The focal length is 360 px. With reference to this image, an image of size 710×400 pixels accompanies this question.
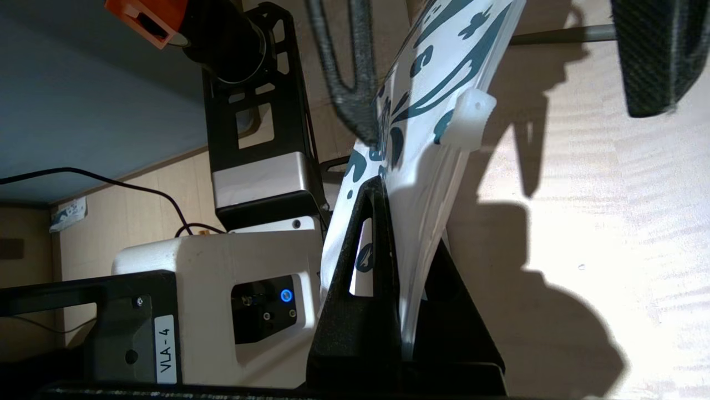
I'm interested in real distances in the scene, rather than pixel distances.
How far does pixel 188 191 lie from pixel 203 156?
0.533 feet

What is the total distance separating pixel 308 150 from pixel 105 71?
2.446 ft

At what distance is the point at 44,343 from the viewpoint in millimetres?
1469

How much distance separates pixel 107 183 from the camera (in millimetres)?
1702

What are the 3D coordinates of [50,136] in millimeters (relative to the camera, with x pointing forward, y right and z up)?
(1159, -970, 208)

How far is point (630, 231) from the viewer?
0.245m

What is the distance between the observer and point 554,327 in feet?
0.845

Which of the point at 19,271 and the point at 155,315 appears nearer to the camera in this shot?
the point at 155,315

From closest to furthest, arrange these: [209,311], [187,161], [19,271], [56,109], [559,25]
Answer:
[209,311] < [559,25] < [56,109] < [187,161] < [19,271]

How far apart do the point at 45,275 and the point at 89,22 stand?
5.293 ft

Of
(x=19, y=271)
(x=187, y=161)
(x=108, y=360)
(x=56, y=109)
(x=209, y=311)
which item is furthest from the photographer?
(x=19, y=271)

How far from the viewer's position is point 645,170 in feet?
0.804

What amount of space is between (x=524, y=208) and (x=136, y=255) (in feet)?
0.924

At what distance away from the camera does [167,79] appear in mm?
992

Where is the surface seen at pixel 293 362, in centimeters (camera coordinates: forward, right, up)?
(34.3, -5.5, -15.5)

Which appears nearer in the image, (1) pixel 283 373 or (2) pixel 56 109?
(1) pixel 283 373

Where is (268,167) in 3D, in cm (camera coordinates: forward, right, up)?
(47.4, -11.0, 4.4)

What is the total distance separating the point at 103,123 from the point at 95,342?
3.800 feet

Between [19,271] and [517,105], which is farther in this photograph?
[19,271]

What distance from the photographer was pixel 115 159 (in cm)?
144.7

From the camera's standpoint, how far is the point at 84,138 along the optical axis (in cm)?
121.0

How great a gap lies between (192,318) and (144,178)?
1.650 m

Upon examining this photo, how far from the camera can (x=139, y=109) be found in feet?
3.606
